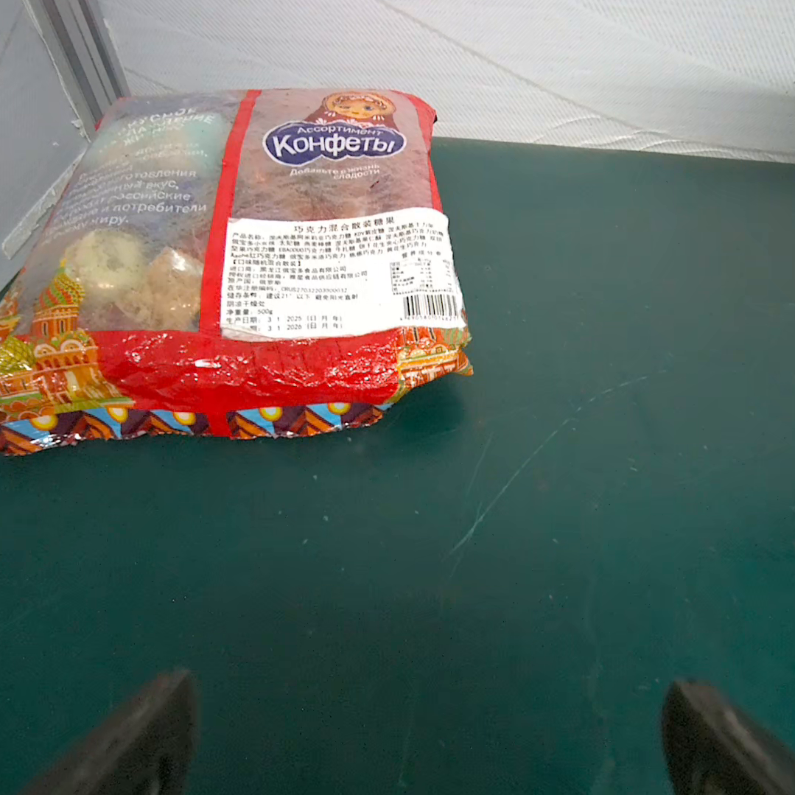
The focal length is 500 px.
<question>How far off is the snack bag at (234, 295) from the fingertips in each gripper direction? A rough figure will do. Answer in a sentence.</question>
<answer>You'd move 3 in left, 2 in up and 5 in forward.</answer>
